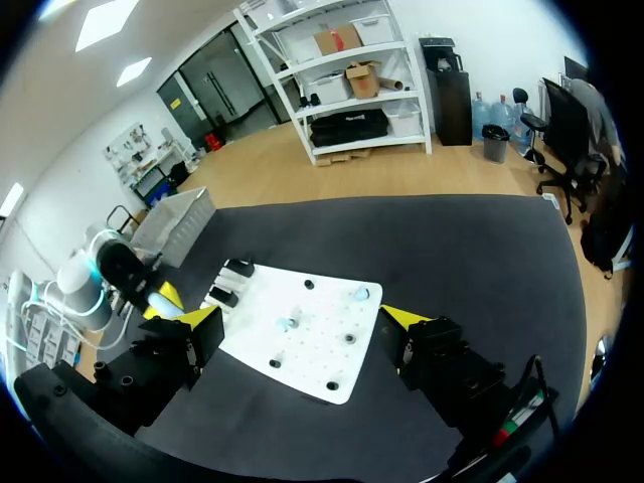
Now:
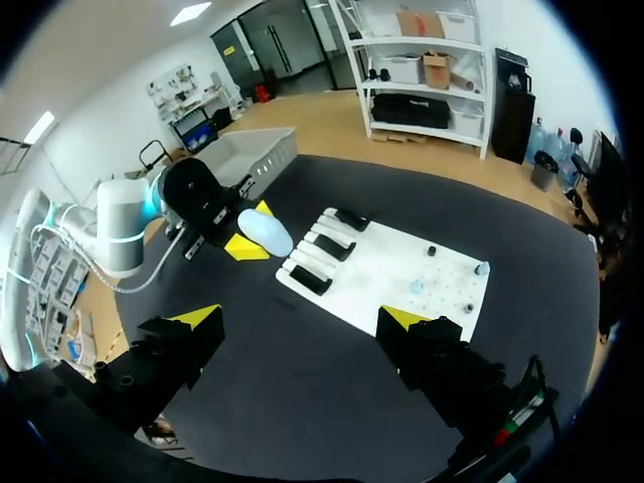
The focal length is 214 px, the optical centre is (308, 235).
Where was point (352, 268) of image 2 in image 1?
[240, 311]
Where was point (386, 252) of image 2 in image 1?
[268, 292]
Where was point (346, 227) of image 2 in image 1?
[237, 276]
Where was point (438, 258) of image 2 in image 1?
[317, 290]
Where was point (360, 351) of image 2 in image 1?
[250, 385]
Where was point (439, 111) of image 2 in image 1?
[375, 119]
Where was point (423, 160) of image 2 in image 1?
[368, 173]
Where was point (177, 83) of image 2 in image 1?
[132, 143]
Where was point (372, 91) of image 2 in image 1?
[309, 118]
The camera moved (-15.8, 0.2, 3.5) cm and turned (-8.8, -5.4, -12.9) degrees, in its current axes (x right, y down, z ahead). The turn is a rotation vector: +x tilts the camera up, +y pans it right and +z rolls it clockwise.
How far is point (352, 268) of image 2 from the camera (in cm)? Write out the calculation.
Match in image 1: (240, 311)
Lens distortion: too large to triangulate
Depth ≈ 29.9 cm
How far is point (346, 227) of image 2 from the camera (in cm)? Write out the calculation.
Match in image 1: (237, 276)
Lens distortion: small
Without the rotation = (237, 276) rotated by (8.8, 5.4, 12.9) degrees = (256, 228)
Parallax in x = 256 - 346 = -90 px
Pixels from centre = 256 - 308 = -52 px
Depth = (focal length × move right - pixels from centre × move ahead) / parallax = (214 × (-15.8) - (-52) × 3.5) / (-90) = (-3381.2 - (-182)) / (-90) = -3199.2 / (-90) = 35.5 cm
